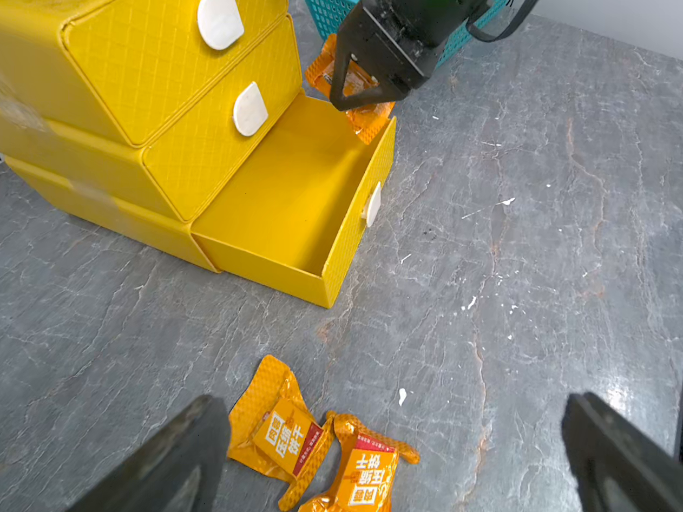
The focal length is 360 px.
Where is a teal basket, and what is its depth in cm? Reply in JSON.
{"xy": [330, 2], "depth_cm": 48.9}
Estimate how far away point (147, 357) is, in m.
0.299
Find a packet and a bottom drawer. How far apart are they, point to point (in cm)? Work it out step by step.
Packet: pixel (280, 441), depth ≈ 25.1 cm
Bottom drawer: pixel (280, 228), depth ≈ 37.0 cm
Gap across the image ≈ 13.6 cm
Depth gap = 37.0 - 25.1 = 11.9 cm
Distance = √(gap across the image² + depth gap²) = √(13.6² + 11.9²) = 18.1 cm
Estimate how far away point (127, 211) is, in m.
0.294
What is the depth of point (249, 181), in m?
0.403
